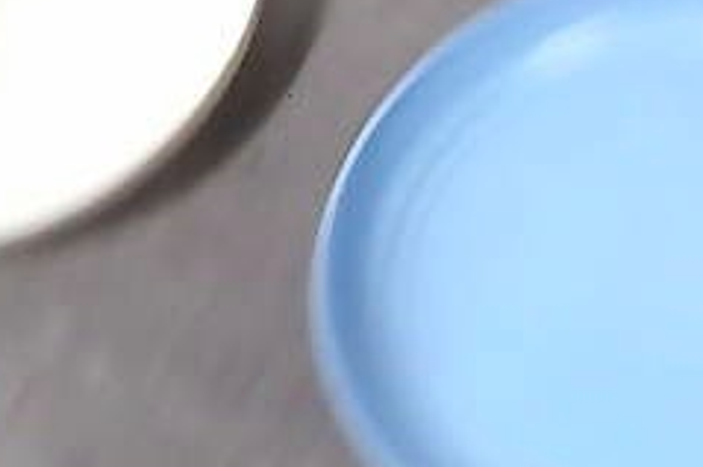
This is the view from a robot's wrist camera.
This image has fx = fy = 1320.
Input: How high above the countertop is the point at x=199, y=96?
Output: 2.0 centimeters
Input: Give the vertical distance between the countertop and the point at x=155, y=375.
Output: 0.0 centimeters
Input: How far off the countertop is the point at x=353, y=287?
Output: 1.8 centimeters
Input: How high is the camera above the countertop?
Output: 34.2 centimeters
